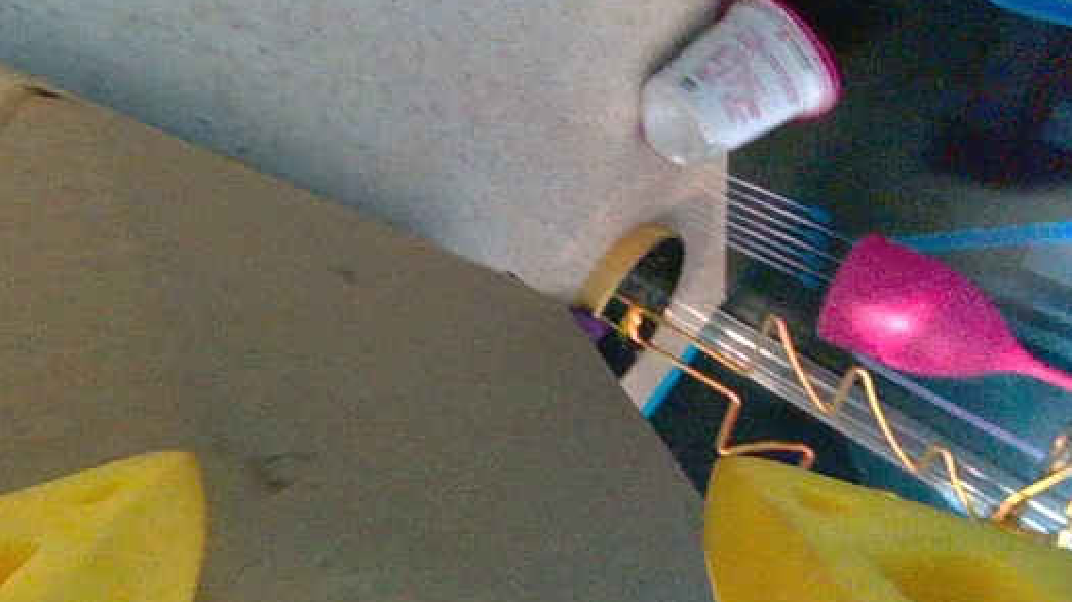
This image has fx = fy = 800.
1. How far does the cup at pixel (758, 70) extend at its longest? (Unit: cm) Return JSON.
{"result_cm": 12}
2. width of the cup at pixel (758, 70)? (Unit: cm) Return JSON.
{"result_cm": 7}
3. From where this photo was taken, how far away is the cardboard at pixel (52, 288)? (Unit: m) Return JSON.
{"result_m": 0.16}
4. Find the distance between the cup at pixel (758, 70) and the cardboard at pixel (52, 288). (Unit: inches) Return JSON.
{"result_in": 18}
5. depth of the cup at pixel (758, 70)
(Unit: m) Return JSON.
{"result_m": 0.50}
